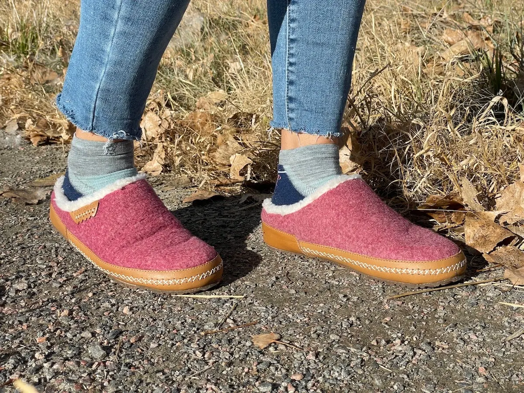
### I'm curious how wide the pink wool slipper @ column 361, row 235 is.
About 10 centimeters

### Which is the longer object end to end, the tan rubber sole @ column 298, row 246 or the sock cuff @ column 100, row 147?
The tan rubber sole

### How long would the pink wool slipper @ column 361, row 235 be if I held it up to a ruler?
About 26 centimeters

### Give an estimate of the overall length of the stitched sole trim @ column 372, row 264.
About 24 centimeters

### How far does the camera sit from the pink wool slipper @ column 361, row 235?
About 113 centimeters

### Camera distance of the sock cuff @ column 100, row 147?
About 113 centimeters

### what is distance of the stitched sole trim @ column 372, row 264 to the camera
About 112 centimeters

